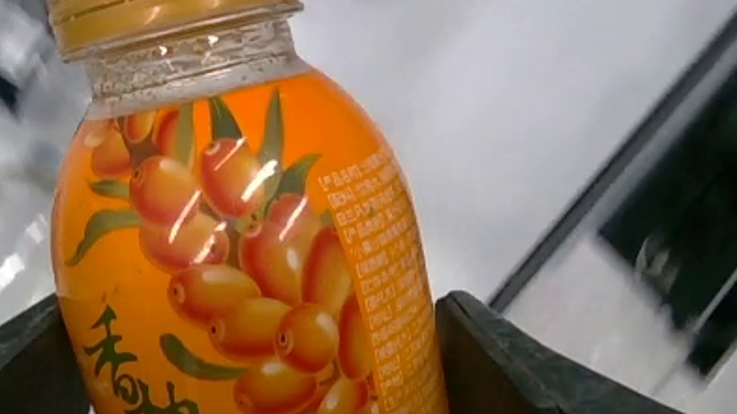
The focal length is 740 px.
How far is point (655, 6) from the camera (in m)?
0.408
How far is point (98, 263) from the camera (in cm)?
10.4
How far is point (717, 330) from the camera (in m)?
0.392
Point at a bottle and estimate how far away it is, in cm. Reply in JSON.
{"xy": [242, 274], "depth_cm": 9.8}
